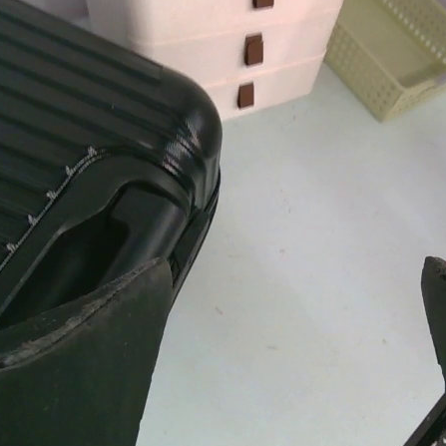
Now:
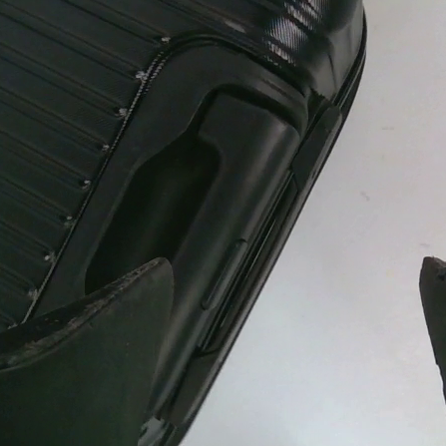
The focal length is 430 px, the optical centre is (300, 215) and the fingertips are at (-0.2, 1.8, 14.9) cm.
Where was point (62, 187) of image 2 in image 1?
out of view
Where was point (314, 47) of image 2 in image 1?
[196, 164]
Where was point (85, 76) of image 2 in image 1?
[19, 168]
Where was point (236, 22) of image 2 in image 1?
[146, 142]
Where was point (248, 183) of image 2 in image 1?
[152, 245]
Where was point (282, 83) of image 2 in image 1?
[176, 183]
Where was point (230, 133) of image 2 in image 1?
[138, 212]
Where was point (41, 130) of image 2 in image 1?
out of view
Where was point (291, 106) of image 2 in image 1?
[182, 200]
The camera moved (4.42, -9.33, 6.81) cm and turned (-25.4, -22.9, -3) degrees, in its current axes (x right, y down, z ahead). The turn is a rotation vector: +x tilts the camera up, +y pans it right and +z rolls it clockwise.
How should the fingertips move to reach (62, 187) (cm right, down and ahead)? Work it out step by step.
In image 1: out of view, so can't triangulate
Depth ~ 20.9 cm
Right of the camera = (x - centre x) * depth / focal length = (62 - 300) * 20.9 / 430 = -11.6 cm
Down from the camera = (y - centre y) * depth / focal length = (187 - 215) * 20.9 / 430 = -1.4 cm
Offset = (right, down, depth) - fingertips = (-11.6, -1.4, 20.9) - (-0.2, 1.8, 14.9) = (-11.4, -3.2, 6.0) cm
Is that point where the fingertips would close? no
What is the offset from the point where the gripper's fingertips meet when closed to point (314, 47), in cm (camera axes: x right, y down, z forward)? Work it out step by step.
In image 1: (196, 164)
Lens distortion: small
Without the rotation = (196, 164) rotated by (25.4, 22.9, 3) degrees = (380, -57)
Shift in y = -57 - 47 = -104 px
Pixels from centre = -57 - 215 = -272 px
Depth = (focal length * move down - pixels from centre * move ahead) / shift = (430 * (-9.33) - (-272) * 6.81) / (-104) = (-4011.9 - (-1852.32)) / (-104) = -2159.58 / (-104) = 20.8 cm
Right of the camera = (x - centre x) * depth / focal length = (314 - 300) * 20.8 / 430 = 0.7 cm
Down from the camera = (y - centre y) * depth / focal length = (47 - 215) * 20.8 / 430 = -8.1 cm
Offset = (right, down, depth) - fingertips = (0.7, -8.1, 20.8) - (-0.2, 1.8, 14.9) = (0.9, -9.9, 5.9) cm
Is that point where the fingertips would close? no
